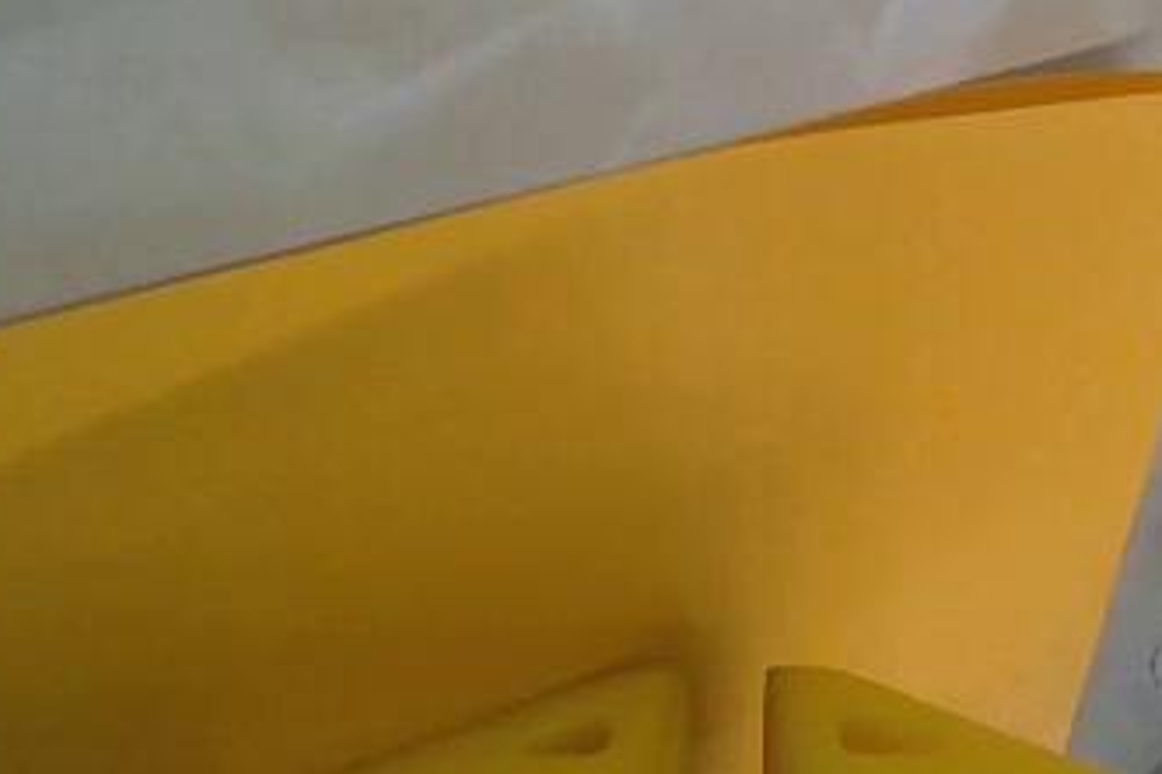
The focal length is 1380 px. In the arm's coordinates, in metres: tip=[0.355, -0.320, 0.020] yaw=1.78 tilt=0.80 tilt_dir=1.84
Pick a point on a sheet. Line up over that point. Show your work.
Sheet: pixel (491, 429)
Where the gripper would land: (709, 721)
Error right in the image ≈ -0.015 m
Error up in the image ≈ 0.031 m
Image right, in the arm's axes = (cos(yaw), sin(yaw)) = (cos(1.78), sin(1.78)) = (-0.208, 0.978)
Image up, in the arm's axes = (-sin(yaw), cos(yaw)) = (-0.978, -0.208)
Move = error right × image right + error up × image up = -0.015 × (-0.208, 0.978) + 0.031 × (-0.978, -0.208) = (-0.027, -0.021) m
Goal = tip + move = (0.355, -0.320) + (-0.027, -0.021) = (0.328, -0.341) m
Length of the move = √((-0.027)² + (-0.021)²) = 0.034 m
Lined up already (within 0.02 m)? 0.034 ≥ 0.02, so no
